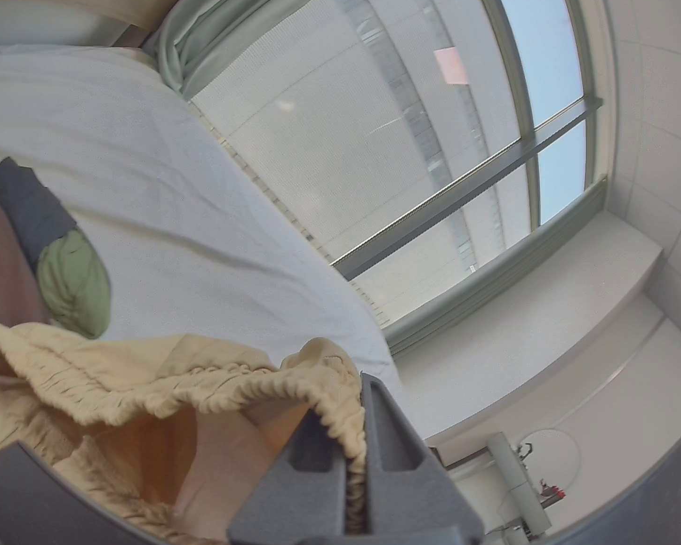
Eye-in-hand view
If I'm looking through this camera, how far away is the surface at 463,221?
Options: 2.55 meters | 1.56 meters
Answer: 1.56 meters
If I'm looking through this camera, how far away is the surface at 421,179?
Options: 3.06 meters | 1.40 meters
Answer: 1.40 meters
If I'm looking through this camera, how far away is the surface at 365,170?
Options: 2.14 meters | 1.29 meters
Answer: 1.29 meters
If I'm looking through this camera, how far away is the surface at 328,288?
Options: 0.59 meters | 1.17 meters | 4.60 meters | 2.32 meters
Answer: 1.17 meters
If I'm looking through this camera, how far away is the surface at 501,376?
Options: 2.40 meters | 3.43 meters | 4.90 meters | 1.68 meters
Answer: 1.68 meters
If I'm looking through this camera, how far away is the surface at 376,57?
Options: 0.42 meters | 0.91 meters
Answer: 0.91 meters
distance from camera to the surface at 407,140?
Options: 1.78 meters | 0.85 meters | 1.23 meters
Answer: 1.23 meters
